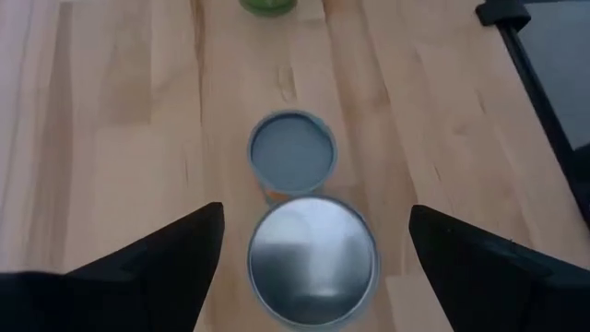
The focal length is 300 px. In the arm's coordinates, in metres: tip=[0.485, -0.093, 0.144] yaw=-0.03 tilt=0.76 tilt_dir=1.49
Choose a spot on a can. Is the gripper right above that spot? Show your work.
Can: pixel (291, 142)
Going straight down, the gripper lands at: (312, 244)
Offset right in the picture ≈ -0.010 m
Offset up in the picture ≈ 0.080 m
Picture right, in the arm's axes = (cos(yaw), sin(yaw)) = (cos(-0.03), sin(-0.03)) = (1.000, -0.030)
Picture up, in the arm's axes = (-sin(yaw), cos(yaw)) = (0.030, 1.000)
Move = offset right · picture right + offset up · picture up = -0.010 · (1.000, -0.030) + 0.080 · (0.030, 1.000) = (-0.008, 0.080) m
Goal = tip + move = (0.485, -0.093) + (-0.008, 0.080) = (0.477, -0.013) m
Length of the move = √((-0.008)² + 0.080²) = 0.080 m
Lined up (within 0.02 m)? 0.080 ≥ 0.02, so no
